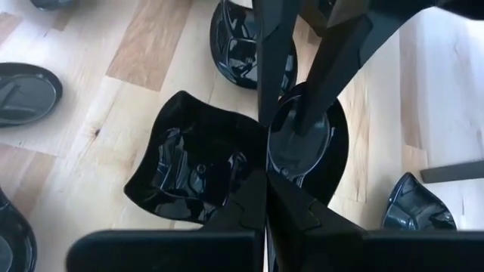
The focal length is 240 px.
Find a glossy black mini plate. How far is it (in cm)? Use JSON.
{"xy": [31, 86], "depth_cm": 18.0}
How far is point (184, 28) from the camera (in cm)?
23.5
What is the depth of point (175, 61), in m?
0.222
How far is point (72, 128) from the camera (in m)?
0.183
